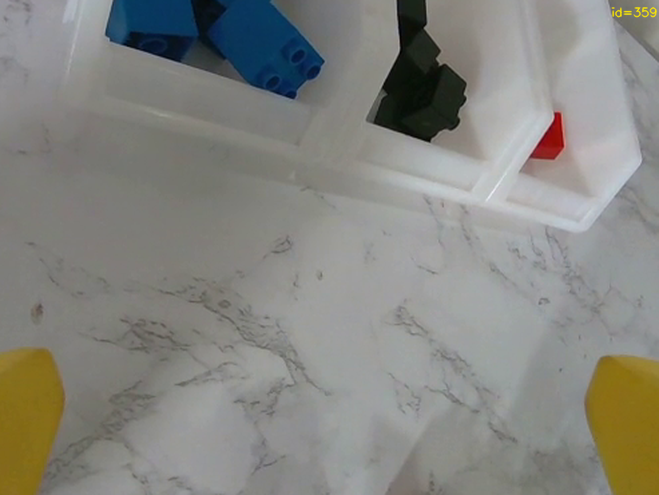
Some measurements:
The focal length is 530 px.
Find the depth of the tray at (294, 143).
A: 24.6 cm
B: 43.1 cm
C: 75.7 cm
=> A
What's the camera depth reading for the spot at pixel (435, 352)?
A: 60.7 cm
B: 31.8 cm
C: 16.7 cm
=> B
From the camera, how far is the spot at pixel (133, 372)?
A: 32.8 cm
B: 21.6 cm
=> B
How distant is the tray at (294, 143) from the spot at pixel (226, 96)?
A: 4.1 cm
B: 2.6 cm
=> A
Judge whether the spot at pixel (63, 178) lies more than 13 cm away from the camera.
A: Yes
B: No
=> A
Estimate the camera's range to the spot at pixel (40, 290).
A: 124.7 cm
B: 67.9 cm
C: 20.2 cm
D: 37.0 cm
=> C
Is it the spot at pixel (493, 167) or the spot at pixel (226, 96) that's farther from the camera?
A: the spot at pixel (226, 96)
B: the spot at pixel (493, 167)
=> B
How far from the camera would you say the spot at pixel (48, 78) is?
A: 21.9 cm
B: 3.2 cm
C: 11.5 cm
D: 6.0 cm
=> A
